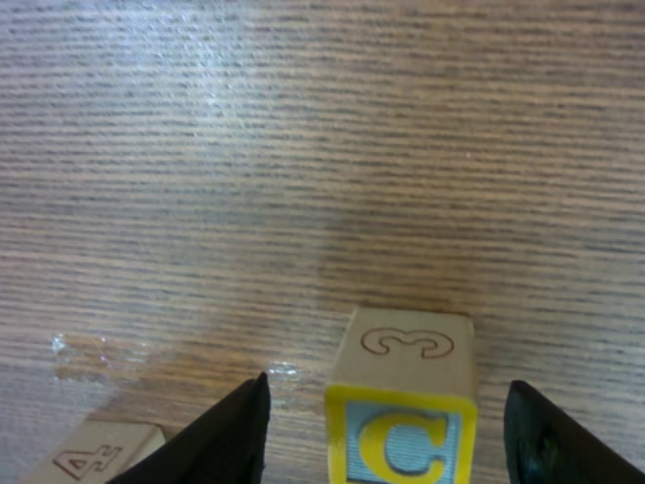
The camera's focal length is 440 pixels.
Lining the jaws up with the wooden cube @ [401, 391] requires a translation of 0.00 m to the right and 0.01 m up.
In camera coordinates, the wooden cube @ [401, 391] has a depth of 0.08 m.
